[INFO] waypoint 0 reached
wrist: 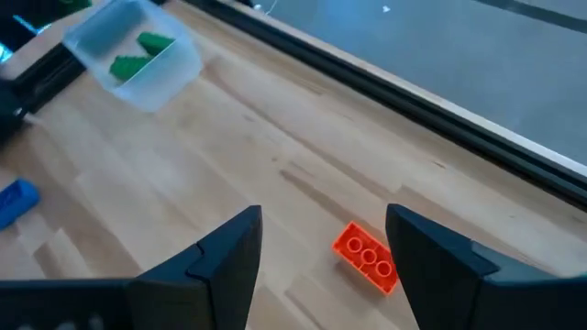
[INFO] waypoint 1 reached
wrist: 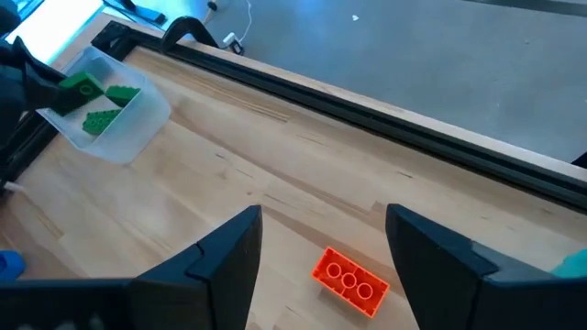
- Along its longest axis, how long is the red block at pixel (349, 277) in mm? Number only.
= 66
